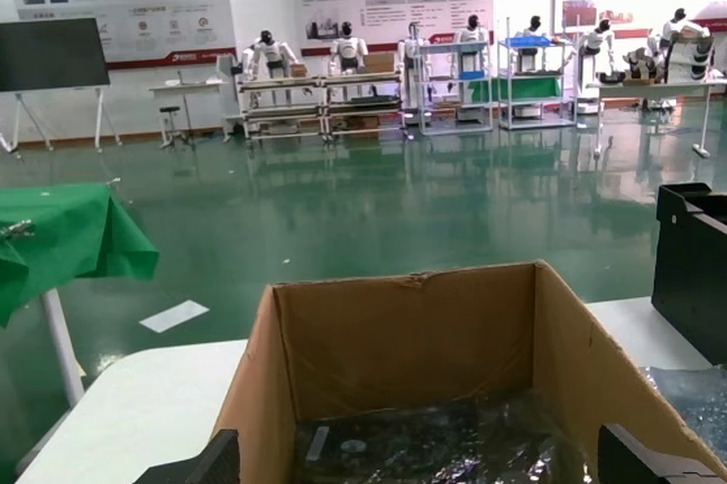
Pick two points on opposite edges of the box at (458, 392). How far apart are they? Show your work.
Actual size ≈ 23.8 cm
Edge pixels: (221, 413), (641, 376)
Size in pixels = √((641 − 221)² + (413 − 376)²) = 422 px
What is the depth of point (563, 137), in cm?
578.9
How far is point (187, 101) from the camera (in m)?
6.586
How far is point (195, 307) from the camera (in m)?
2.532
